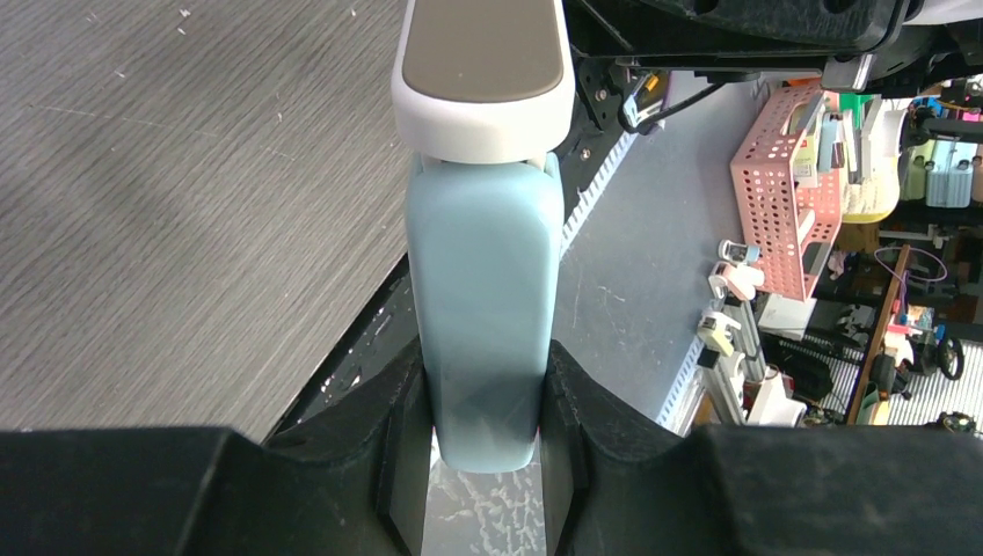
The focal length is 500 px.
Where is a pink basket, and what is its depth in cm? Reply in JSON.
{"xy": [772, 203], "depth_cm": 71.5}
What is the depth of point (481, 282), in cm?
9.5
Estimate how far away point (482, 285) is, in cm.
9.5
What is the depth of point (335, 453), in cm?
6.4
